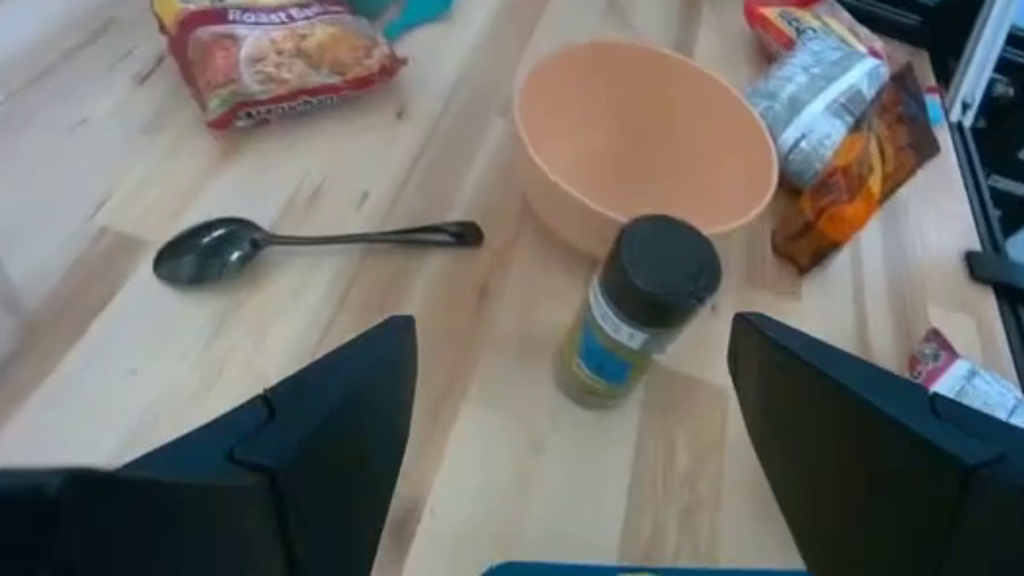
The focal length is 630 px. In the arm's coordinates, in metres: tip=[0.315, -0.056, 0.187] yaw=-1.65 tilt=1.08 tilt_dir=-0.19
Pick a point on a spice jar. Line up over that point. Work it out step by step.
Spice jar: at (636, 310)
Going straight down, the gripper lands: below the picture
Offset right in the picture ≈ 0.053 m
Offset up in the picture ≈ 0.080 m
Picture right, in the arm's axes = (cos(yaw), sin(yaw)) = (cos(-1.65), sin(-1.65)) = (-0.079, -0.997)
Picture up, in the arm's axes = (-sin(yaw), cos(yaw)) = (0.997, -0.079)
Move = offset right × picture right + offset up × picture up = 0.053 × (-0.079, -0.997) + 0.080 × (0.997, -0.079) = (0.076, -0.059) m
New position = tip + move = (0.315, -0.056) + (0.076, -0.059) = (0.391, -0.115) m
Length of the move = √(0.076² + (-0.059)²) = 0.096 m
Lined up before the move (within 0.02 m)? 0.096 ≥ 0.02, so no
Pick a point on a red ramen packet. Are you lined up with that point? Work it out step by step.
Red ramen packet: at (273, 53)
Going straight down, the gripper lands: below the picture
Offset right in the picture ≈ -0.132 m
Offset up in the picture ≈ 0.258 m
Picture right, in the arm's axes = (cos(yaw), sin(yaw)) = (cos(-1.65), sin(-1.65)) = (-0.079, -0.997)
Picture up, in the arm's axes = (-sin(yaw), cos(yaw)) = (0.997, -0.079)
Move = offset right × picture right + offset up × picture up = -0.132 × (-0.079, -0.997) + 0.258 × (0.997, -0.079) = (0.268, 0.111) m
New position = tip + move = (0.315, -0.056) + (0.268, 0.111) = (0.583, 0.055) m
Length of the move = √(0.268² + 0.111²) = 0.290 m
Lined up (within 0.02 m)? 0.290 ≥ 0.02, so no
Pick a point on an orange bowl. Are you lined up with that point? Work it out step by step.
Orange bowl: at (650, 136)
Going straight down, the gripper lands: below the picture
Offset right in the picture ≈ 0.104 m
Offset up in the picture ≈ 0.261 m
Picture right, in the arm's axes = (cos(yaw), sin(yaw)) = (cos(-1.65), sin(-1.65)) = (-0.079, -0.997)
Picture up, in the arm's axes = (-sin(yaw), cos(yaw)) = (0.997, -0.079)
Move = offset right × picture right + offset up × picture up = 0.104 × (-0.079, -0.997) + 0.261 × (0.997, -0.079) = (0.252, -0.124) m
New position = tip + move = (0.315, -0.056) + (0.252, -0.124) = (0.567, -0.180) m
Length of the move = √(0.252² + (-0.124)²) = 0.281 m
Lined up (within 0.02 m)? 0.281 ≥ 0.02, so no
